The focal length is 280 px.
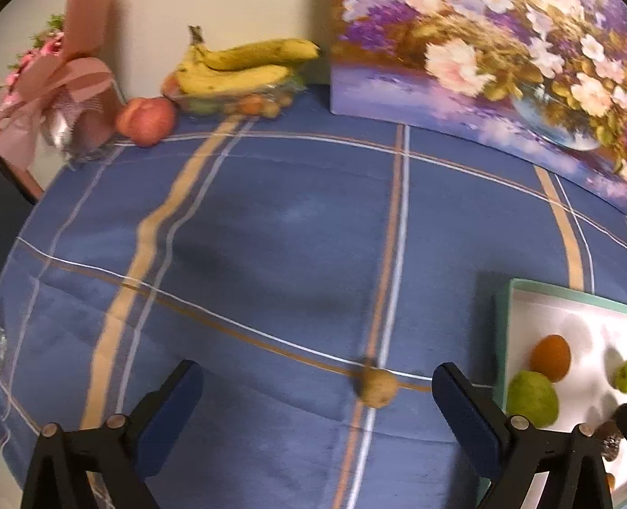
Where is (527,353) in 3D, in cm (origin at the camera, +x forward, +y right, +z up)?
(16.5, 17.6, -7.6)

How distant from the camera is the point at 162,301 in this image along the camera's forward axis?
210 mm

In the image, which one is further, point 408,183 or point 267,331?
point 408,183

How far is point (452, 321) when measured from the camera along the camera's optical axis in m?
0.188

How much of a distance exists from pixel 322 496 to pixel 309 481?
0.015m

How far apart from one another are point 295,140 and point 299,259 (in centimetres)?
15.9

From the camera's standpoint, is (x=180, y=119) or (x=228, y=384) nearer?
(x=228, y=384)

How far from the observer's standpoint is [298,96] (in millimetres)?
351

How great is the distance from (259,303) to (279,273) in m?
0.029

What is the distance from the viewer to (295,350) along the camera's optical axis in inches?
7.31

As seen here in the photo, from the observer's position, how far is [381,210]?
0.240 meters

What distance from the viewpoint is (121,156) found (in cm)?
34.0

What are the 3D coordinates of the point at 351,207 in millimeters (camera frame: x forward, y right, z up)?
(244, 34, 42)

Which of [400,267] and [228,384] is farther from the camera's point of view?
[400,267]

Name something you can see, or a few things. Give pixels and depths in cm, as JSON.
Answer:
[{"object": "small brown fruit", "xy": [376, 388], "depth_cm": 15.2}, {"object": "tablecloth", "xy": [265, 244], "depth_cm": 23.1}]

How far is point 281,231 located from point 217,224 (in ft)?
0.208

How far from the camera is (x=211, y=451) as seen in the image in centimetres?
14.9

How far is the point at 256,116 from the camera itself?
1.118ft
